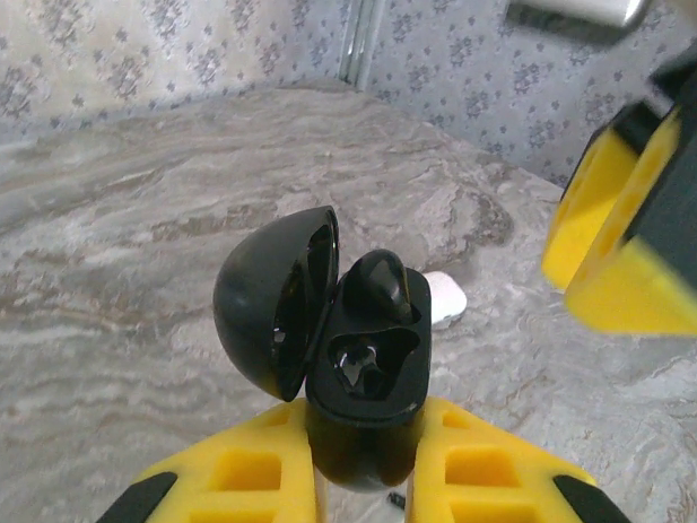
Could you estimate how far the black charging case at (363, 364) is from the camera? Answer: 2.9 inches
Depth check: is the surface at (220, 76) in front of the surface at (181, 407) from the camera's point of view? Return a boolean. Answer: False
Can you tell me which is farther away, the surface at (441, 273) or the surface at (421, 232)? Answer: The surface at (421, 232)
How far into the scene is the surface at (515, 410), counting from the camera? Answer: 12.4 inches
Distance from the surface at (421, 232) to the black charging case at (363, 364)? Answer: 15.7 inches
